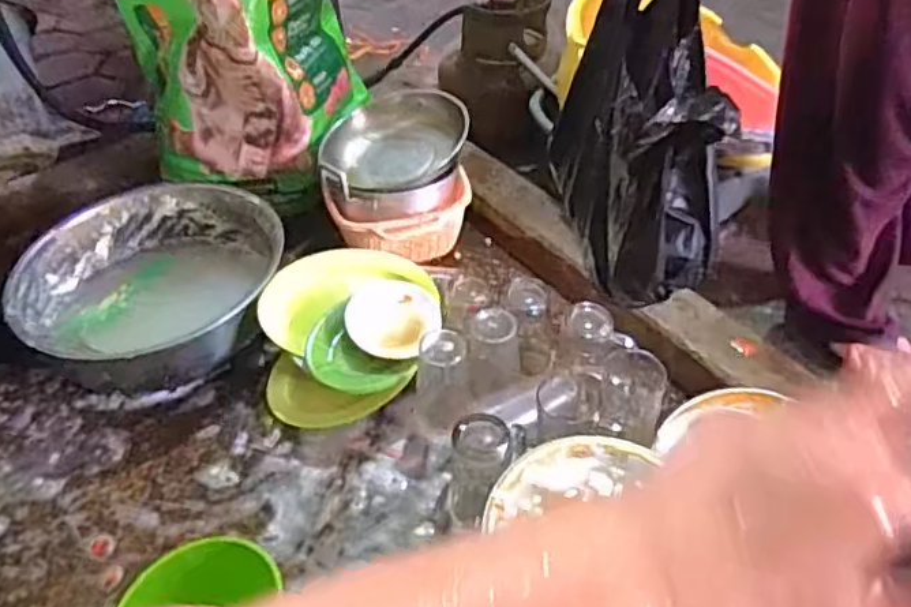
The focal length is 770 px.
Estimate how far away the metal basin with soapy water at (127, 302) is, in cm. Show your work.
Edge pixels: (6, 279), (273, 277)
Physical size ≈ 39.9 cm
Apparent size = √((273 - 6)² + (279 - 277)²) = 267 px
Distance = focal length · physical size / apparent size = 770 · 39.9 / 267 = 115.1 cm
